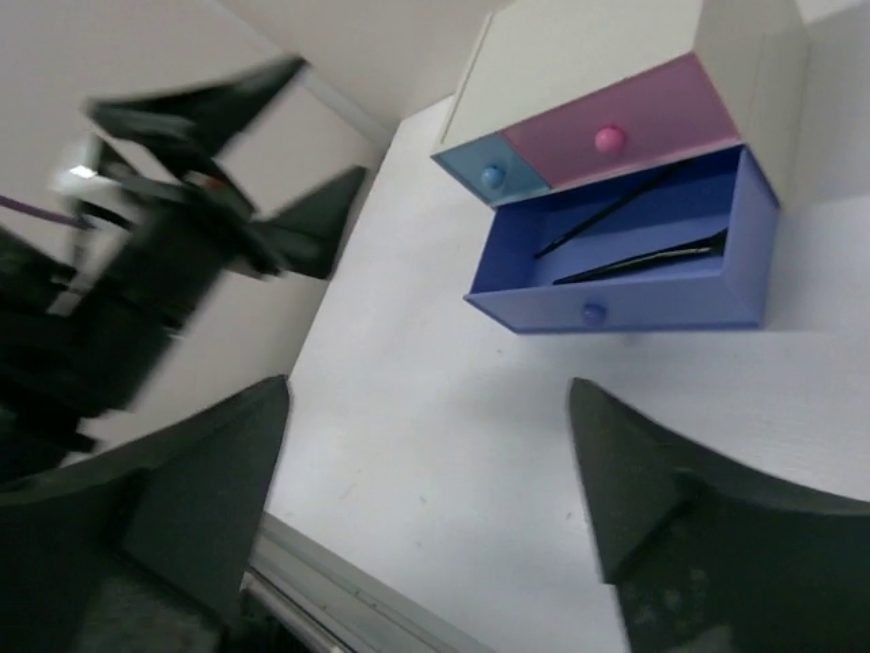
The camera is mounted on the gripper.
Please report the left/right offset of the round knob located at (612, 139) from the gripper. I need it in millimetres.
right 116 millimetres
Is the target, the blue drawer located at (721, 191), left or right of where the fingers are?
right
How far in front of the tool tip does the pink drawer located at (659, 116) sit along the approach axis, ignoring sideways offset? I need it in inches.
9.3 inches
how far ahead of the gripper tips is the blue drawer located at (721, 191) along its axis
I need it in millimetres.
271 millimetres
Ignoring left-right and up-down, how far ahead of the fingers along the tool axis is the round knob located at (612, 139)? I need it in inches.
9.7 inches
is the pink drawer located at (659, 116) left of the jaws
no
